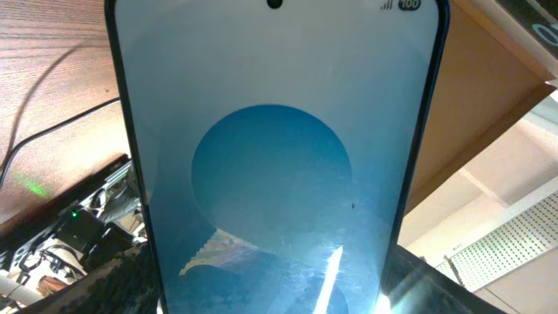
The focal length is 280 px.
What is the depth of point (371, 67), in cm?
6.3
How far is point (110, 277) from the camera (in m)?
0.066
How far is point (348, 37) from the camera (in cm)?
6.0
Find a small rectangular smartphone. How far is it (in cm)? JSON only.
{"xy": [275, 87], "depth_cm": 6.5}
